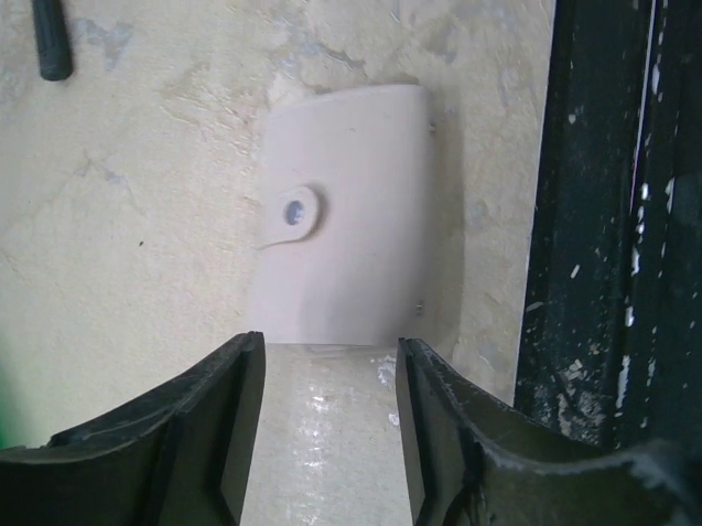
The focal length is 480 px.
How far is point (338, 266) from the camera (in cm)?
18.8
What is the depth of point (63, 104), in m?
0.297
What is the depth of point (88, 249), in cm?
27.9
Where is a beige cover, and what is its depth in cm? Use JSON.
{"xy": [338, 278], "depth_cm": 18.7}
